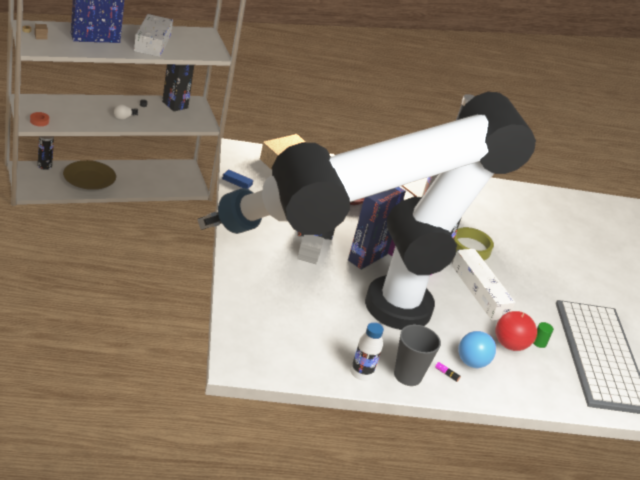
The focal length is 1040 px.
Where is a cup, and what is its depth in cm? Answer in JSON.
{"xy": [415, 354], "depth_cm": 183.1}
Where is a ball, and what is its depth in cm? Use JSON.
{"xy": [477, 349], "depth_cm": 192.1}
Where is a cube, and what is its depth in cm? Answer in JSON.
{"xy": [310, 248], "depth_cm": 210.6}
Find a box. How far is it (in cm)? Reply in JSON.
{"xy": [374, 228], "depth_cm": 208.4}
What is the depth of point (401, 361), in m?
1.86
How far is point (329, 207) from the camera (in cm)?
161.3
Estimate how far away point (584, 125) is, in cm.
502.3
